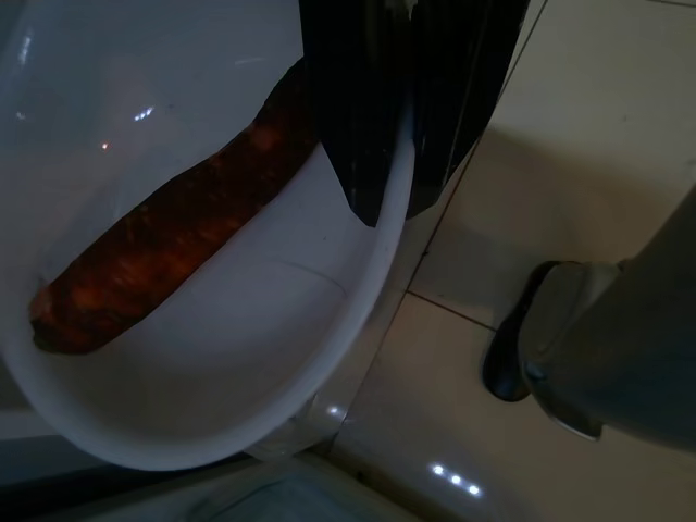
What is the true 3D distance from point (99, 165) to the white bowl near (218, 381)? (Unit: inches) Estimated: 3.9 inches.
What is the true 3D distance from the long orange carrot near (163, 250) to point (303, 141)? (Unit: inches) Estimated: 1.7 inches.
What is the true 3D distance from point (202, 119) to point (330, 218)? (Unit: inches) Estimated: 2.9 inches.
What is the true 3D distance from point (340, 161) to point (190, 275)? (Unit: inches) Estimated: 2.9 inches.
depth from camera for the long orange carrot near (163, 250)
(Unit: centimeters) Roughly 11.0 centimeters from the viewpoint.
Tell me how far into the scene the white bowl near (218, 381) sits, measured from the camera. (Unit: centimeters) About 11.4 centimeters.
